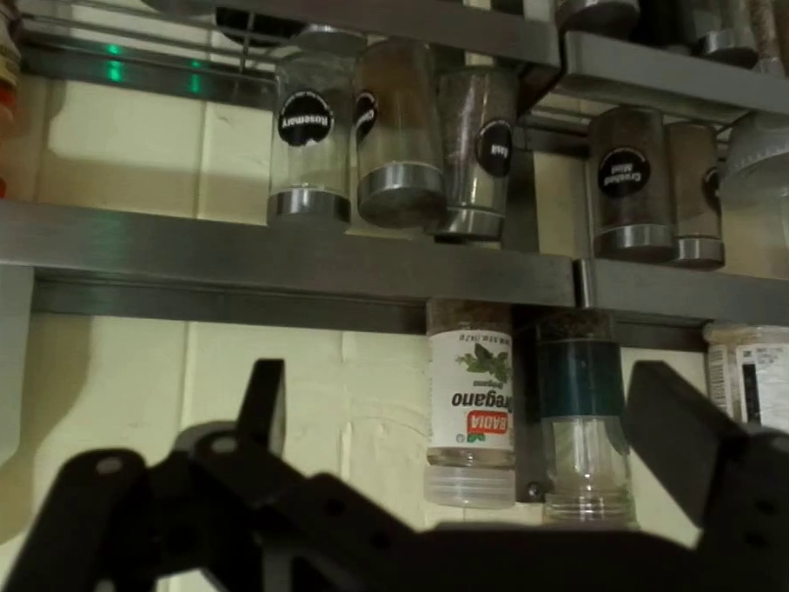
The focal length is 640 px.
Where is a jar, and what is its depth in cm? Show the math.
Position in the image: (400, 192)
Opposite edges: (355, 135), (439, 131)
Apparent size = sqrt((439 - 355)^2 + (135 - 131)^2) = 84 px
Actual size: about 4.3 cm
Distance = focal length * actual size / apparent size = 640 * 4.3 / 84 = 32.8 cm
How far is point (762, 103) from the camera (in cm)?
36.8
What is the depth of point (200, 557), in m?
0.116
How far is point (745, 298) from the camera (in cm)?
32.5
